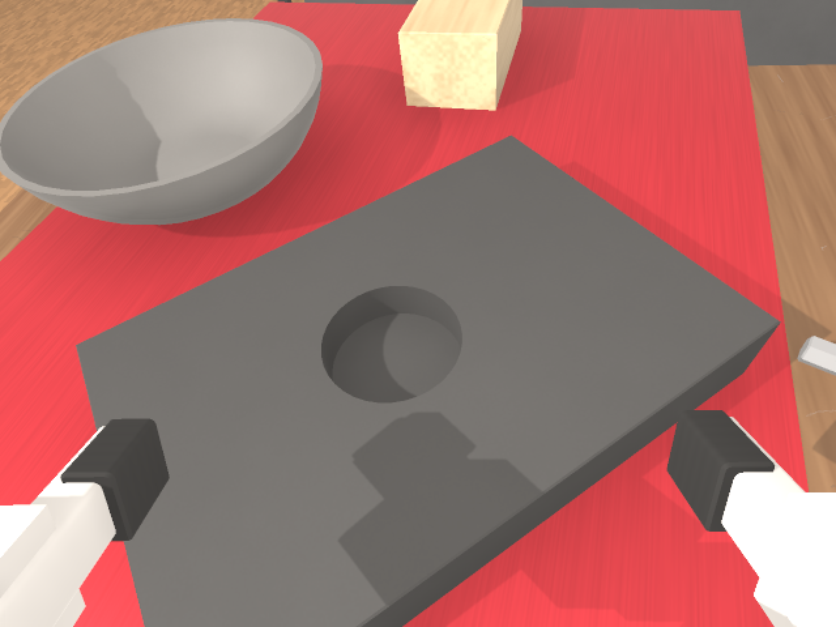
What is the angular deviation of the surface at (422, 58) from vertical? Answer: ~0 degrees.
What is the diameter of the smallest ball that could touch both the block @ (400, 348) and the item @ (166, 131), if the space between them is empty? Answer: ~1.4 inches.
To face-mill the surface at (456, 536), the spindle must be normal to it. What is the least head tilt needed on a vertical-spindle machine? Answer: ~0 degrees.
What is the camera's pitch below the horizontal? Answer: ~51 degrees.
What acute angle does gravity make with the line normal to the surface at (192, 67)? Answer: ~57 degrees.
